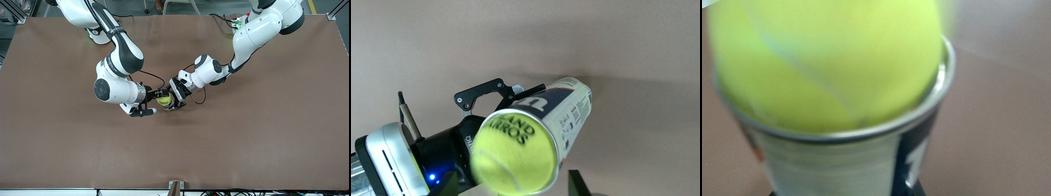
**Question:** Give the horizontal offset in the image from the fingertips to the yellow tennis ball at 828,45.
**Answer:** 1.1 centimetres left

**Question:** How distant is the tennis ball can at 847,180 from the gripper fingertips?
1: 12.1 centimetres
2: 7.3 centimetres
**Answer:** 2: 7.3 centimetres

